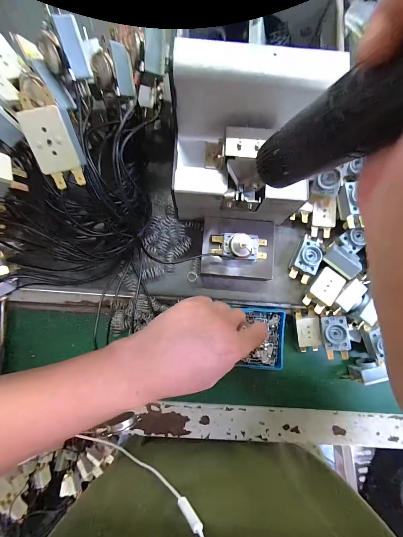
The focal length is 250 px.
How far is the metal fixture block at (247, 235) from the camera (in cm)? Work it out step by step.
Endpoints: (201, 249), (274, 249)
Physical size: about 8.5 cm
Apparent size = 274 - 201 = 73 px
Distance = focal length * physical size / apparent size = 250 * 8.5 / 73 = 29.1 cm
